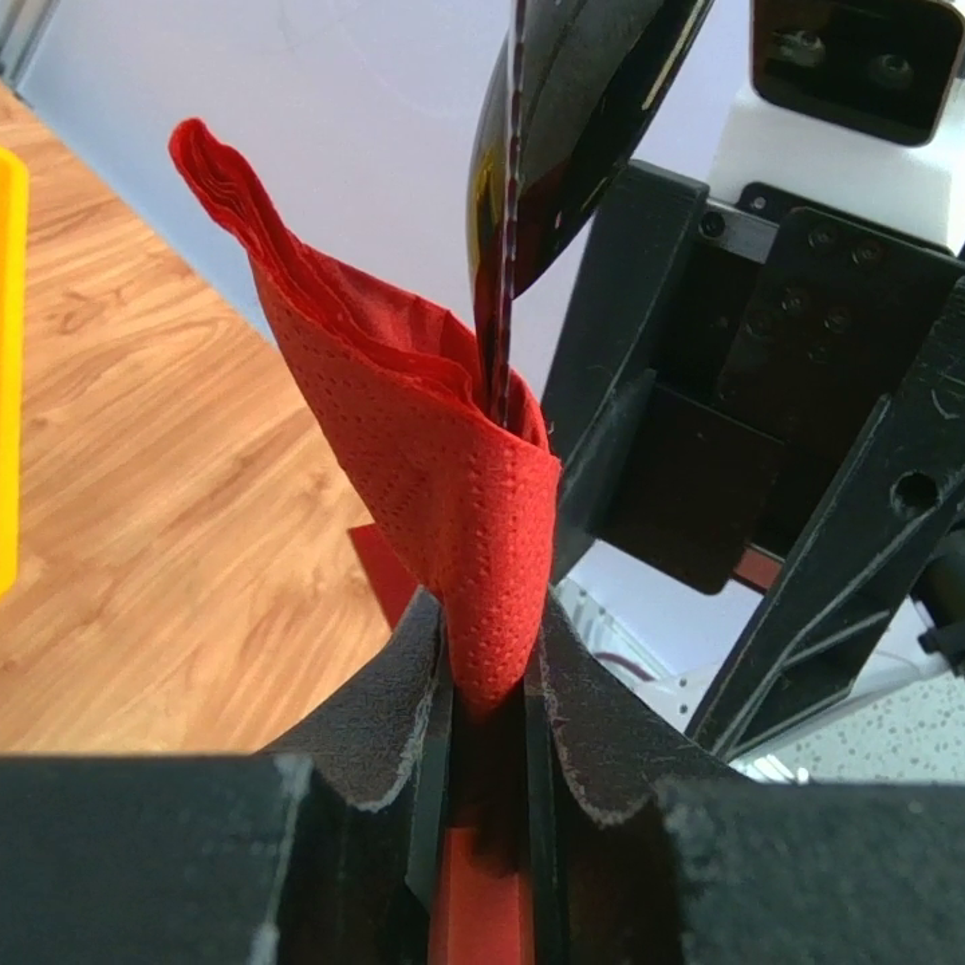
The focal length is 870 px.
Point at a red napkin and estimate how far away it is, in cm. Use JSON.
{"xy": [451, 473], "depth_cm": 11.0}
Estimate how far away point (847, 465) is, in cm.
17.7
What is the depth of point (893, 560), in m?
0.18
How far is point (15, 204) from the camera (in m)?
0.60
